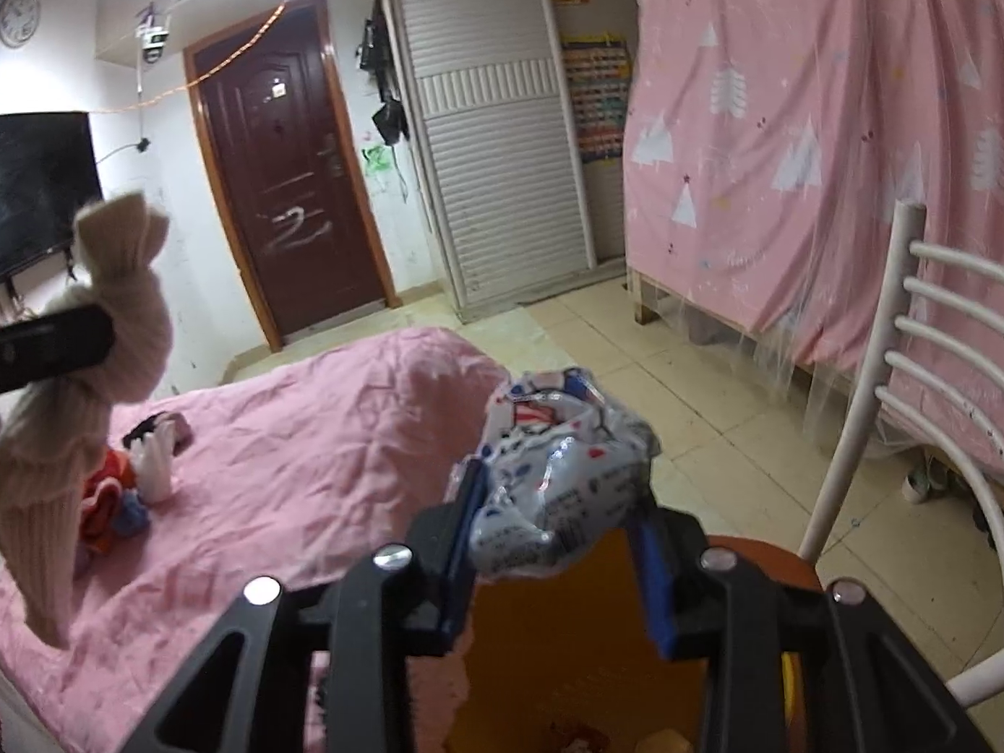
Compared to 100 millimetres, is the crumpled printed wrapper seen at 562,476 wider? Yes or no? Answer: No
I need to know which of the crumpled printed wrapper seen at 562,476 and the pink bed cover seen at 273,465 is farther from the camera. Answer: The pink bed cover
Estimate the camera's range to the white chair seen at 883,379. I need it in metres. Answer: 0.337 metres
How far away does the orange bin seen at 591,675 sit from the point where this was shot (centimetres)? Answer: 37.8 centimetres
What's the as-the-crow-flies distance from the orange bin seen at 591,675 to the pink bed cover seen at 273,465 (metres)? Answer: 0.359 metres
